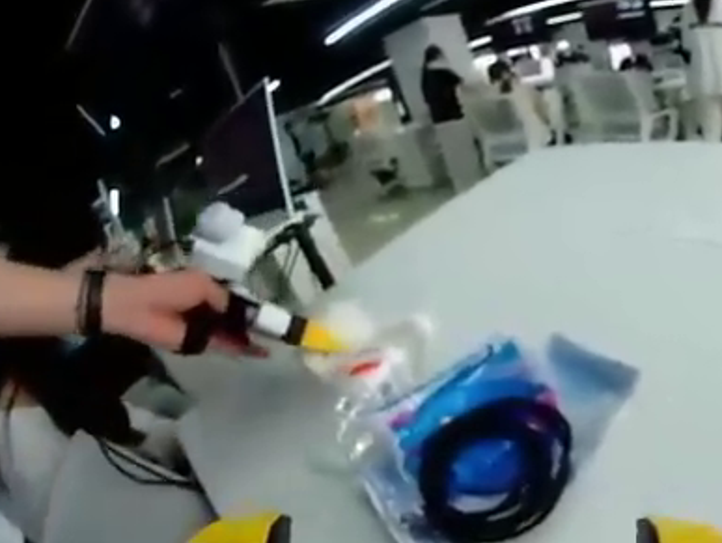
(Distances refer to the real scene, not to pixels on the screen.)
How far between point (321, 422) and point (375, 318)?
18.6 cm

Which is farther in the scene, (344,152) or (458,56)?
(344,152)

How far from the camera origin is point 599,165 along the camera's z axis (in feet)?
2.513

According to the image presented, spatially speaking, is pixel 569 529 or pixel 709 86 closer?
pixel 569 529

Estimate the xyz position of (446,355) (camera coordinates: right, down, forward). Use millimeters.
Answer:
(88, 87, 396)

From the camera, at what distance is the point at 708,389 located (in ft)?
0.661

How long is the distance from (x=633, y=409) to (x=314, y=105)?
5019 millimetres

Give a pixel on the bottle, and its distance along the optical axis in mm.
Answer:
(379, 362), 347 mm

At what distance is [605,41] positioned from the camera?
236.8 centimetres

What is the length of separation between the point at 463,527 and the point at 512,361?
13.7 centimetres

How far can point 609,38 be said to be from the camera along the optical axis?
2.328 metres

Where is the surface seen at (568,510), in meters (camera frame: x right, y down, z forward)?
(0.125, 0.149, 0.189)

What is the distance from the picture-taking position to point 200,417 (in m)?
0.524

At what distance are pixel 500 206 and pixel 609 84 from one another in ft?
7.256

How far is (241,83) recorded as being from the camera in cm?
70.3

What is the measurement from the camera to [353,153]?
4.732 metres

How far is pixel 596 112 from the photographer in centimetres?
232.7

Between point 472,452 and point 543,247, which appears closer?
point 472,452
